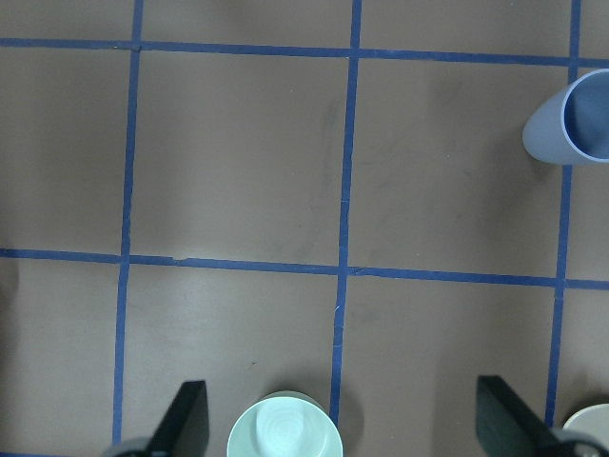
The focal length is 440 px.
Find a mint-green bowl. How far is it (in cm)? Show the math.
Location: (284, 429)
Edge pixels: (234, 424), (333, 424)
Apparent span = 333 − 234 = 99 px
Real span ≈ 10.0 cm
Depth = focal length × real span ÷ apparent span = 440 × 10.0 ÷ 99 = 44.4 cm
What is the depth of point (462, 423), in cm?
47.7
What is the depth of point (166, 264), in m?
0.48
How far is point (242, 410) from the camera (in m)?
0.48
